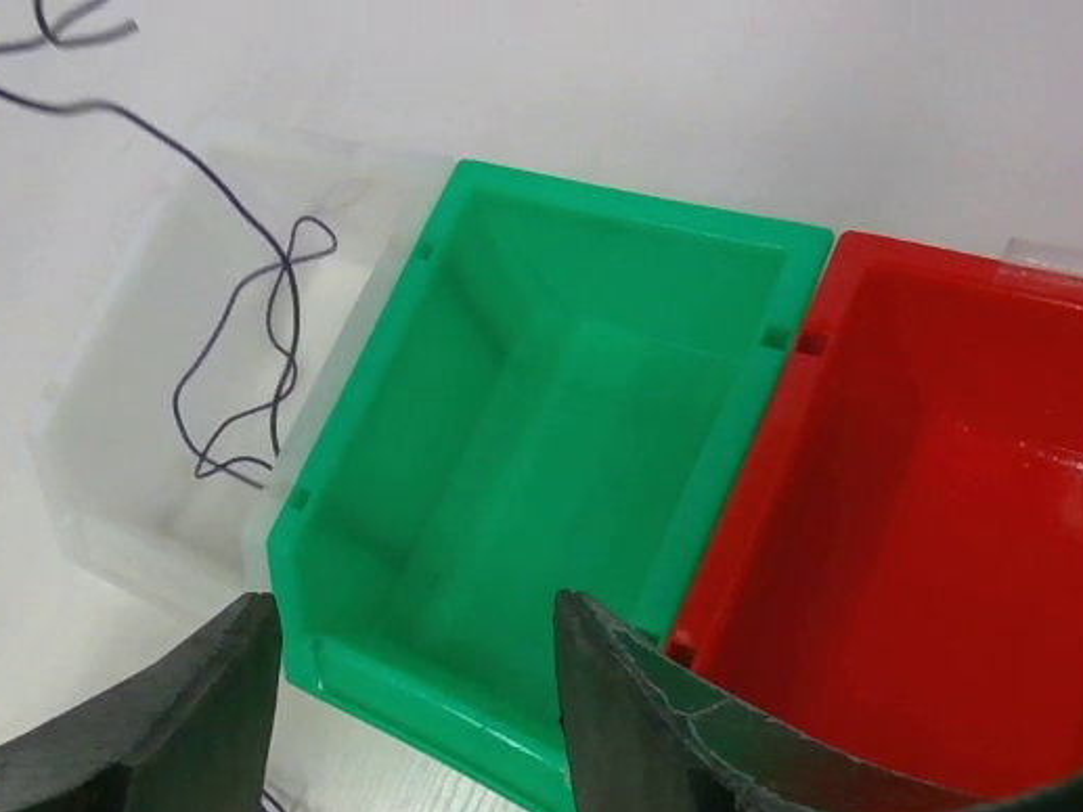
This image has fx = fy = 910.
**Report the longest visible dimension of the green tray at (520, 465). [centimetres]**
Around 18.2 centimetres, longest side.

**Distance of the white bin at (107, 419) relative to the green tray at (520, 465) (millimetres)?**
Close to 161 millimetres.

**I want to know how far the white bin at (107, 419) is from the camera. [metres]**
The white bin at (107, 419) sits about 0.352 metres away.

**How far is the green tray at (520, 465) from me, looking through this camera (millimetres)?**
Its depth is about 338 millimetres.

